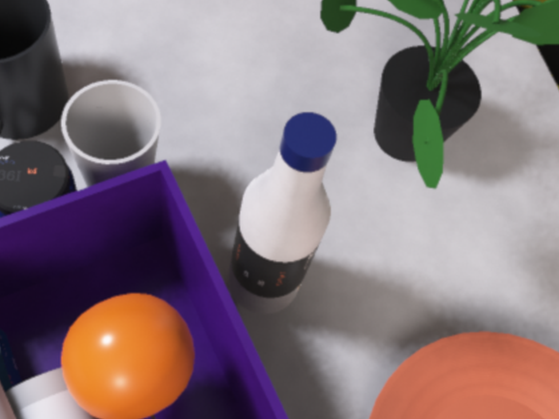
I need the actual distance from the bottle at (283,218) to the point at (139,256), not the on-screen one.
191 mm
What's the depth of the bottle at (283,218) in this frame?
462 mm
Tell me how far into the scene the point at (180,258) sits, measured from the camera.
571 mm
I'd like to know the distance between the point at (15,60) and the point at (210,300).
238 mm
